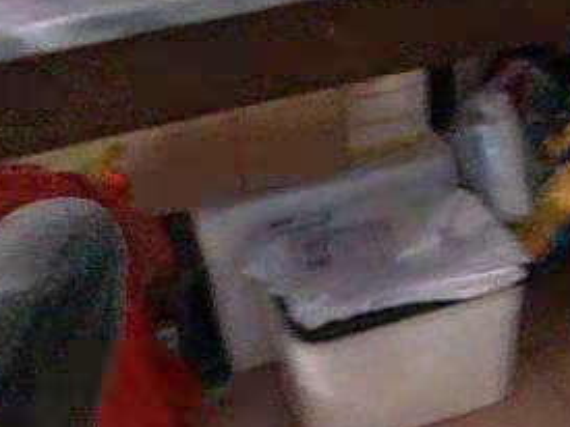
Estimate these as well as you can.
In three-dimensional space, how far apart are pixel [506, 158] and pixel [461, 276]?
Answer: 8.6 inches
Pixel [208, 214] — depth?
Answer: 44.5 inches
For this image, determine the depth of pixel [506, 158].
Answer: 44.9 inches
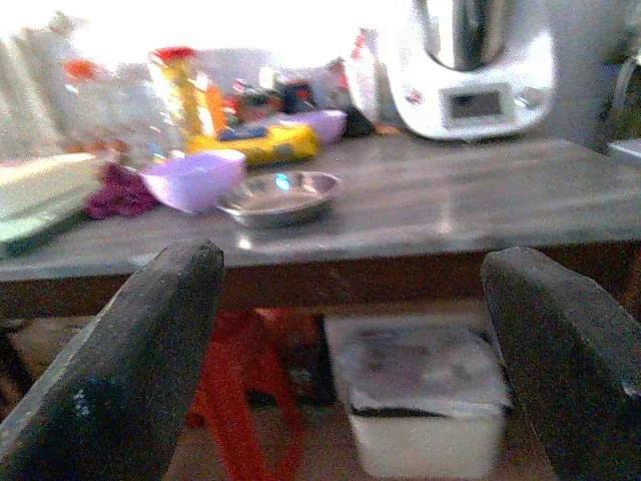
In three-dimensional space, how far apart are pixel [129, 112] and pixel [277, 371]?
Answer: 29.5 inches
Pixel [94, 326] — depth?
Answer: 2.5 inches
For this image, determine the depth of pixel [129, 112].
Answer: 40.9 inches
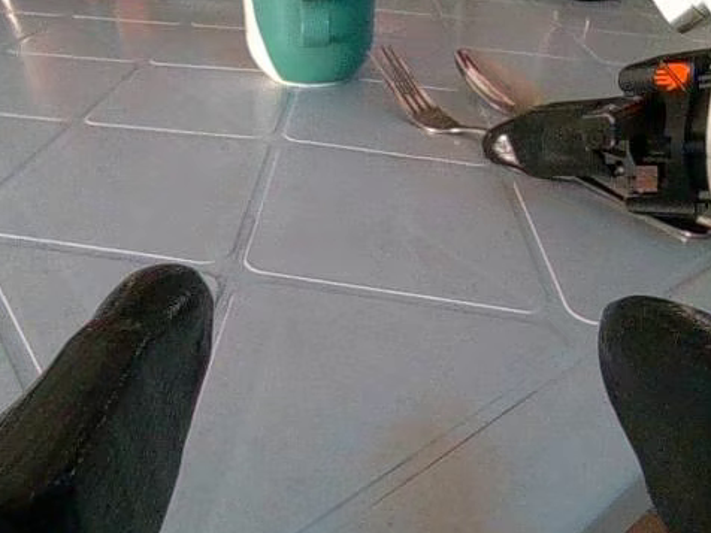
In three-dimensional space, how far apart are pixel [660, 121] and pixel [377, 415]?
Answer: 6.1 inches
Pixel [377, 415] — depth?
Answer: 6.1 inches
For this image, determine the depth of pixel [660, 121].
Answer: 8.6 inches
